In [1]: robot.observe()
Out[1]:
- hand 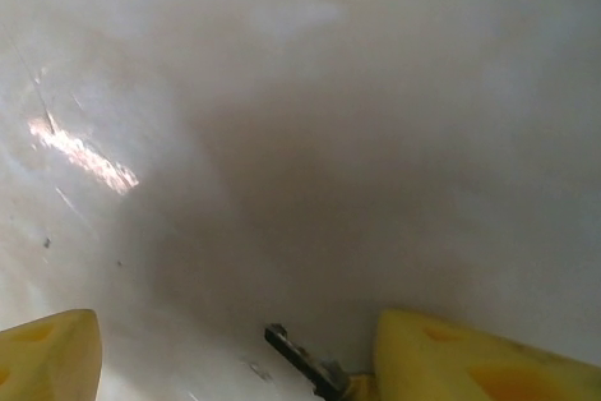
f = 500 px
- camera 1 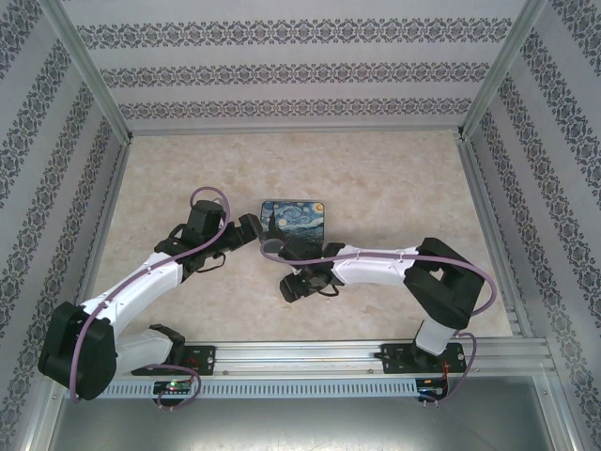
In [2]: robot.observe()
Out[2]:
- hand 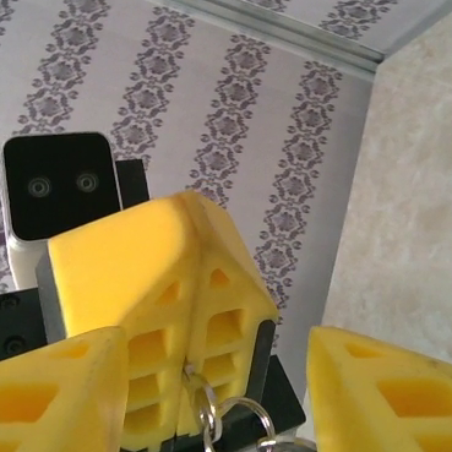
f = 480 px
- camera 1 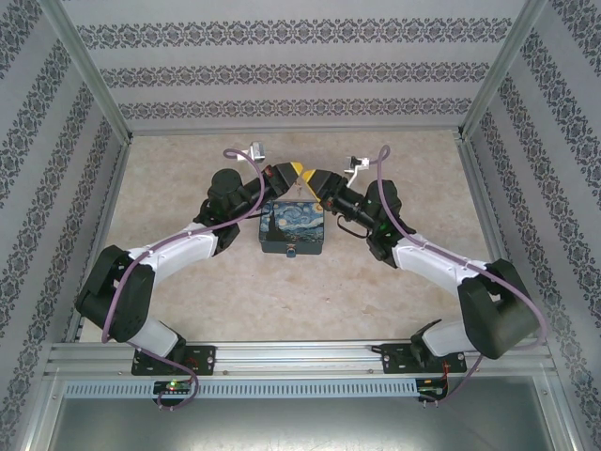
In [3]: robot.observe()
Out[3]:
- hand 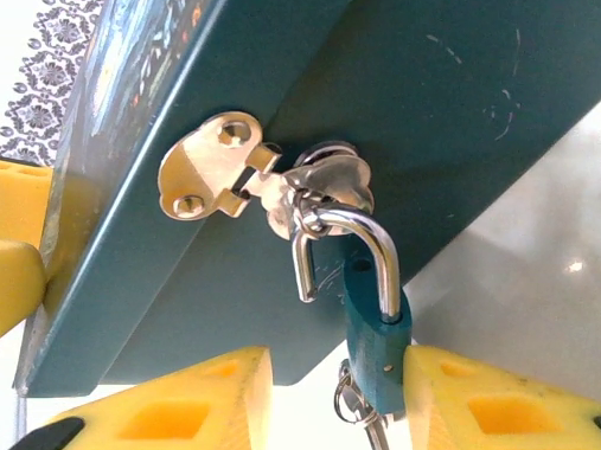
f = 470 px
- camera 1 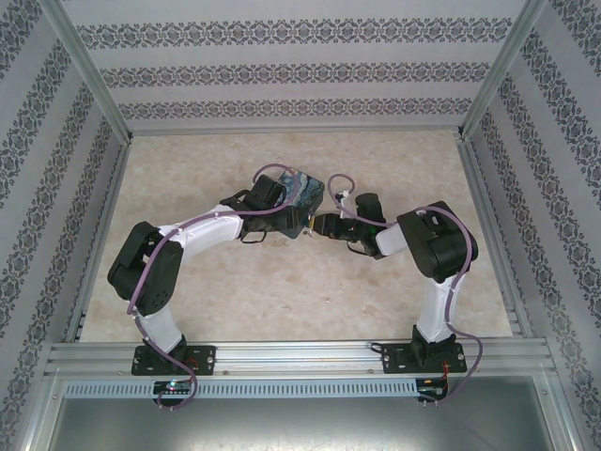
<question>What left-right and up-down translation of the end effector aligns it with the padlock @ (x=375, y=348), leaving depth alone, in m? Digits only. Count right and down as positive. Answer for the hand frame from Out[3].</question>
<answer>[+0.007, -0.005]</answer>
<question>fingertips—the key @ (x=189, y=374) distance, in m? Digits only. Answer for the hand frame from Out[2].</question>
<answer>0.025</answer>
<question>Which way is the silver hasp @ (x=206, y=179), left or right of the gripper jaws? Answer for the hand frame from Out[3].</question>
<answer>left</answer>
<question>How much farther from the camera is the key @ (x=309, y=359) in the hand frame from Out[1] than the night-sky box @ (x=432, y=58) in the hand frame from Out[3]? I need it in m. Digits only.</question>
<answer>0.021</answer>
